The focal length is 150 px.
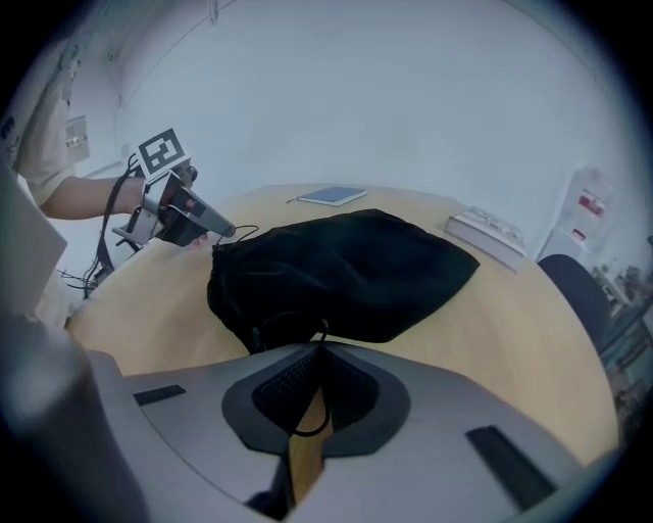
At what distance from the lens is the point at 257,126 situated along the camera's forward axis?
606mm

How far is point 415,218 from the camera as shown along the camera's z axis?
34.5cm

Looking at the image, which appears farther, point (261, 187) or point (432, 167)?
point (261, 187)

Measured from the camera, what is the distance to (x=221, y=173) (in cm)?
77.7

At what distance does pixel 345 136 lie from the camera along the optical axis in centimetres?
56.9

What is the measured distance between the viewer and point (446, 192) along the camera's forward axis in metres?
0.580

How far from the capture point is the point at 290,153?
0.667 metres

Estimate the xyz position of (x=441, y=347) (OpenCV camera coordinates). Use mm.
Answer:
(107, 74, 107)

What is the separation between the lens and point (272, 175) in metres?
0.750

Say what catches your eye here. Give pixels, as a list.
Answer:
- bag (346, 272)

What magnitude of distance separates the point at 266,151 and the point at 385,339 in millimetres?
931

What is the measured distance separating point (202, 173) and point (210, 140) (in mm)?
214

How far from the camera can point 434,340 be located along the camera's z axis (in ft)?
0.375

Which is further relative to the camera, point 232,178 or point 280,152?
point 232,178

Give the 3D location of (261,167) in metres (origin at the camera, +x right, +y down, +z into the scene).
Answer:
(-0.331, -0.537, 0.735)

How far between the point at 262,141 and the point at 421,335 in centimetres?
97.3

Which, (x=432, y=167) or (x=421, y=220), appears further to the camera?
(x=432, y=167)

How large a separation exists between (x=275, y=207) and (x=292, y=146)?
1.536 feet
